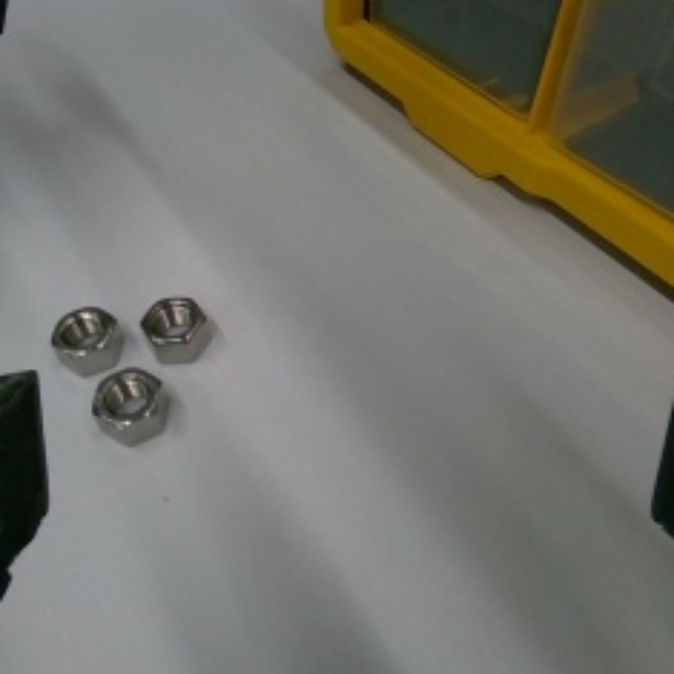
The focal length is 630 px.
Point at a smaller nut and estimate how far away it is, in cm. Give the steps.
Position in the image: (87, 339)
Edges: (58, 355), (117, 326)
Size in pixels = √((117 − 58)² + (355 − 326)²) = 66 px
Real size ≈ 2.2 cm
Distance = focal length × real size / size in pixels = 630 × 2.2 / 66 = 21.0 cm
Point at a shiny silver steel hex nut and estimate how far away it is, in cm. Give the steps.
Position in the image: (133, 397)
Edges: (99, 420), (164, 391)
Size in pixels = √((164 − 99)² + (420 − 391)²) = 71 px
Real size ≈ 2.2 cm
Distance = focal length × real size / size in pixels = 630 × 2.2 / 71 = 19.5 cm
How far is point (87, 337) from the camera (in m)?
0.223
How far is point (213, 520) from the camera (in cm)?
18.3
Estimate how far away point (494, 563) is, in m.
0.171
